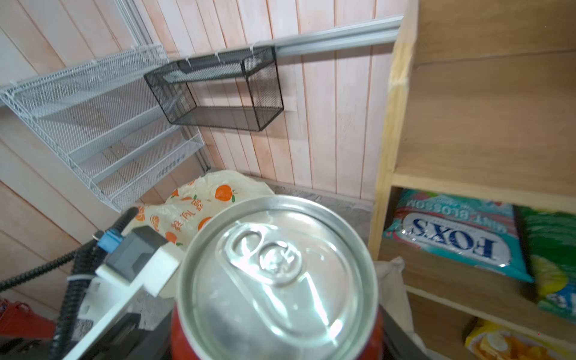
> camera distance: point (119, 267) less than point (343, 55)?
Yes.
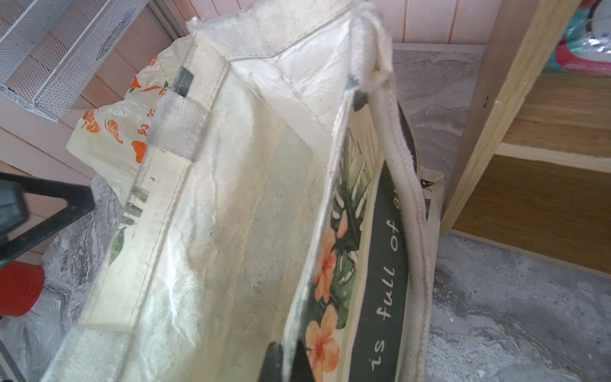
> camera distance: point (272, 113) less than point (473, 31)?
Yes.
